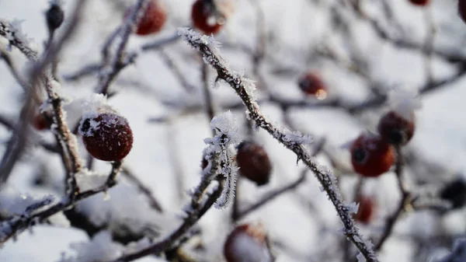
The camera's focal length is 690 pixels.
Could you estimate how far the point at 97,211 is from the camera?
20.6 centimetres
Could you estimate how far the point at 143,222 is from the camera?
21.2 centimetres
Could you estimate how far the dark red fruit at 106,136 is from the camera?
16.7 centimetres
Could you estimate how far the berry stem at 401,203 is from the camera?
21.5 centimetres
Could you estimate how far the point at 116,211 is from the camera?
20.9 centimetres
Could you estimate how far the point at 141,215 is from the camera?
21.3 centimetres
